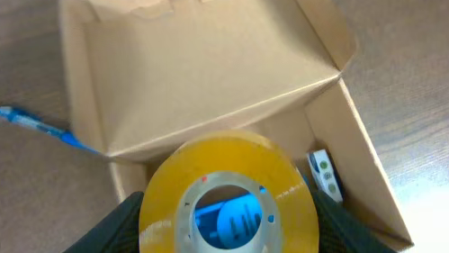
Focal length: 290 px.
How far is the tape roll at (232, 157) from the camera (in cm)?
8.0
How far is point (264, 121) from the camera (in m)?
0.324
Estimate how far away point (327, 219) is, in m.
0.077
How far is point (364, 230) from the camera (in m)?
0.067
